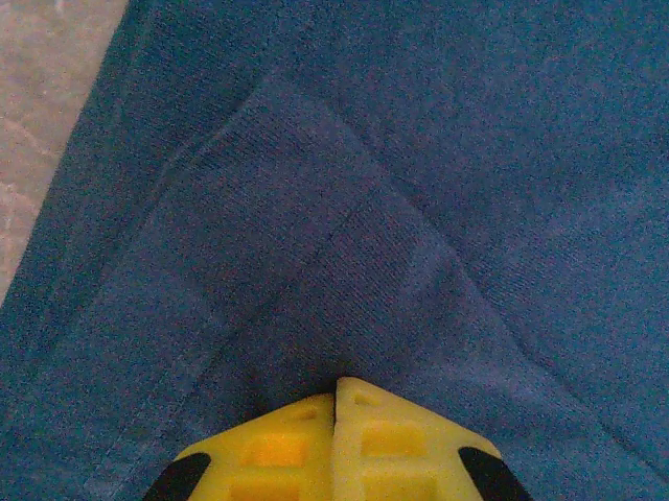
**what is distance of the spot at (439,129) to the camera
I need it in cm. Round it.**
8

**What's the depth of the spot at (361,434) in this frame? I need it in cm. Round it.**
7

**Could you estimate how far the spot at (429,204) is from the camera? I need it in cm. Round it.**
9

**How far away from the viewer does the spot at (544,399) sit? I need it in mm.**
98

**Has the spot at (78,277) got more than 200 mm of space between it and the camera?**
no

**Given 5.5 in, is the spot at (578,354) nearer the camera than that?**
yes

